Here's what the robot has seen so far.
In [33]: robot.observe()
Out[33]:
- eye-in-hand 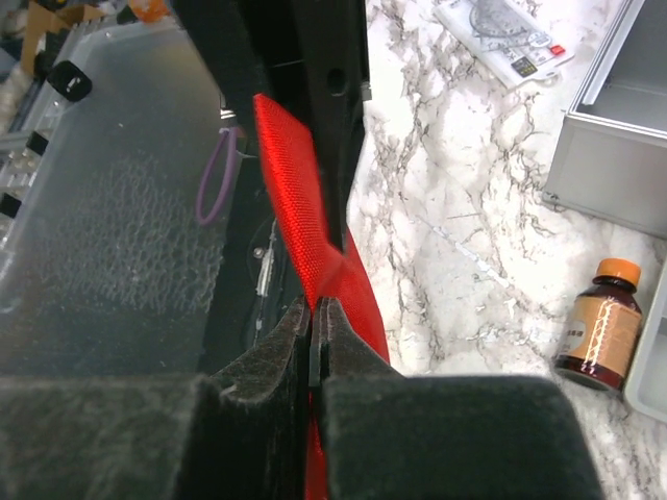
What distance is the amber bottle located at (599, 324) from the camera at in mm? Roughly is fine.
294

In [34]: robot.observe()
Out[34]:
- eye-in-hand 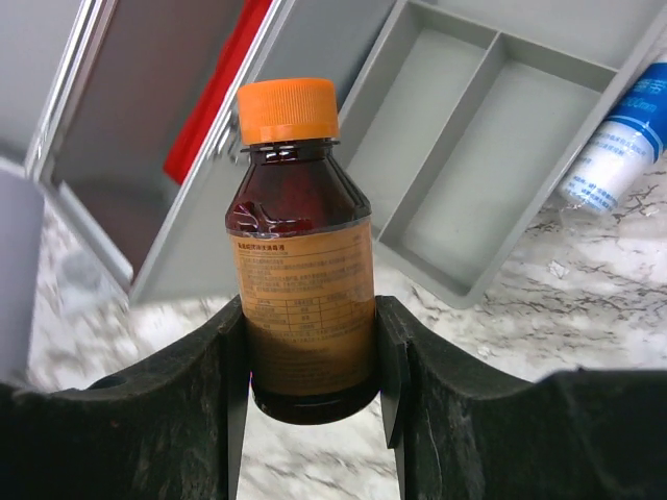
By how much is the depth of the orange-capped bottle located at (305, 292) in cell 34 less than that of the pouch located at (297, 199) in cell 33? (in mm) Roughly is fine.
24

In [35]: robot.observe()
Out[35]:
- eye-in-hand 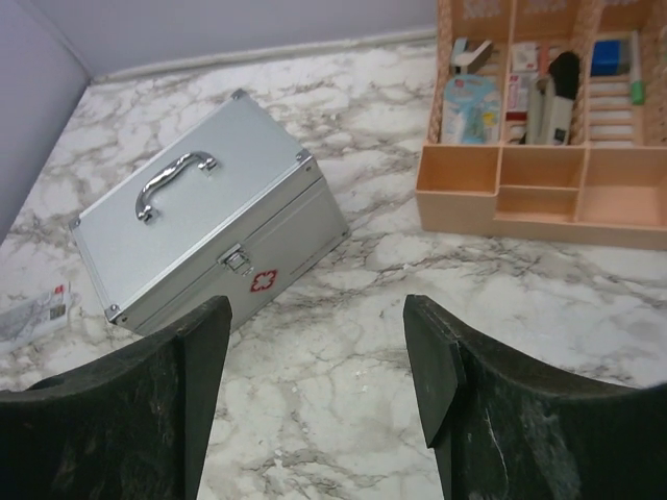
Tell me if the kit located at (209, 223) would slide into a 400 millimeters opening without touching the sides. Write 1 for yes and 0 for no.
1

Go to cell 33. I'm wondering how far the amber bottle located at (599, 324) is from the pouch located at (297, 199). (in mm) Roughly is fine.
268

